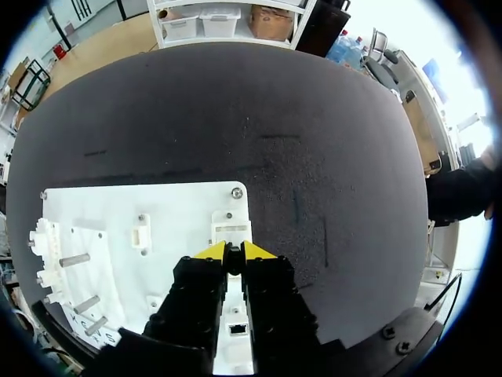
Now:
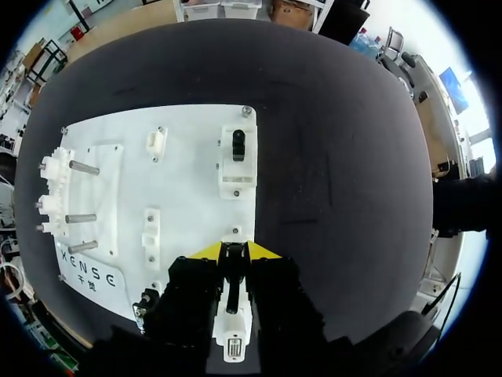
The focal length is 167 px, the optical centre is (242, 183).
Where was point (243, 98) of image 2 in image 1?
[229, 166]
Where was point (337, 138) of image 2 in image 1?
[334, 194]
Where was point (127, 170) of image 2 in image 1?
[118, 258]
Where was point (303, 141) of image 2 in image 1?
[300, 209]
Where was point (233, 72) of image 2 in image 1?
[214, 128]
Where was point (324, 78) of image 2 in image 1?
[318, 119]
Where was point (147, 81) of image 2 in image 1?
[117, 143]
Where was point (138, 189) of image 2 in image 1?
[135, 278]
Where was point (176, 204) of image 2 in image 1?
hidden
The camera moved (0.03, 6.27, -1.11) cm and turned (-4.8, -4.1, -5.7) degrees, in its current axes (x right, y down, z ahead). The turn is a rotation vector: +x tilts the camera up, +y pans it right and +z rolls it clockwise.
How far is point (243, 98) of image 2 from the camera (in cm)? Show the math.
In image 1: (229, 166)
Lens distortion: too large to triangulate
Depth ≈ 16.3 cm
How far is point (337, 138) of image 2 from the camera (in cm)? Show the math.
In image 1: (334, 194)
Lens distortion: too large to triangulate
Depth ≈ 16.7 cm
